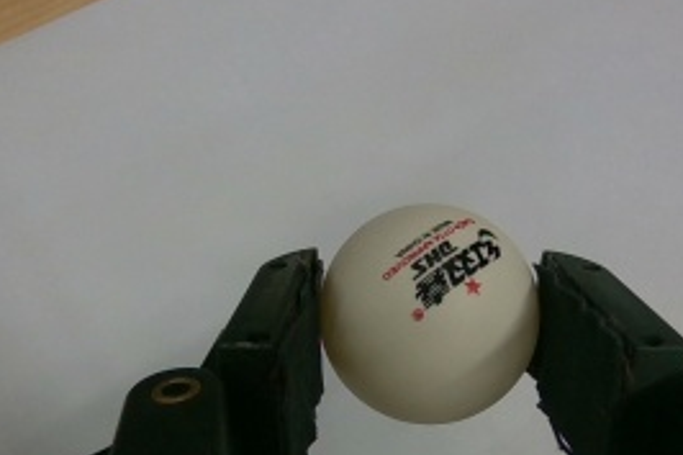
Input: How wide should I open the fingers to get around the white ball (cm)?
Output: 3.3 centimetres
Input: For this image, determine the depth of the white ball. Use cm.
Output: 8.0 centimetres
